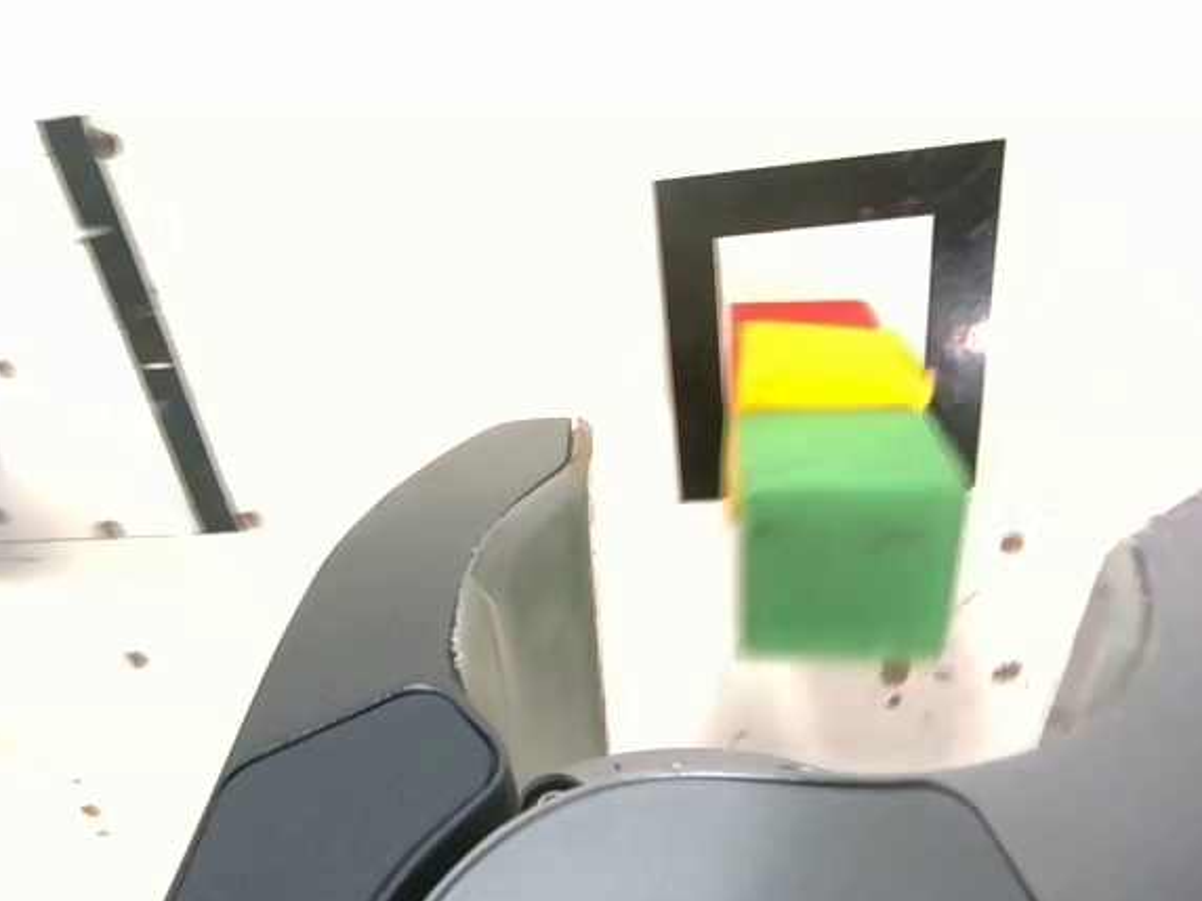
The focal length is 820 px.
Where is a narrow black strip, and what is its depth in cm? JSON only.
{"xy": [143, 324], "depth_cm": 28.4}
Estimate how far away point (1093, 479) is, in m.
0.26
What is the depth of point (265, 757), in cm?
7.1
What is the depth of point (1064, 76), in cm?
21.3
